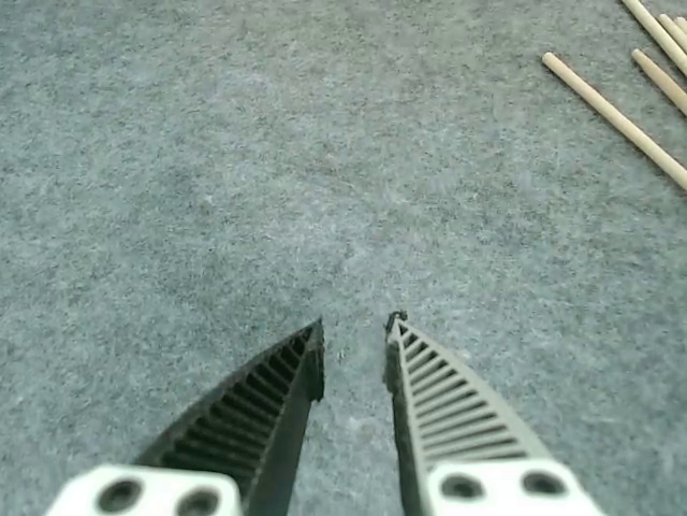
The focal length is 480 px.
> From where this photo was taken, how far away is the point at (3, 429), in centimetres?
19.5 cm
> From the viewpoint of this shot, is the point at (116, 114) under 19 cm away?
No
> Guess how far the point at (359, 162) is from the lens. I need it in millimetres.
239 mm
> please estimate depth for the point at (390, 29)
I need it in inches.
11.2 in
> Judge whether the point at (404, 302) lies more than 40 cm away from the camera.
No
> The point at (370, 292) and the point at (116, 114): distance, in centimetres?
18.2 cm
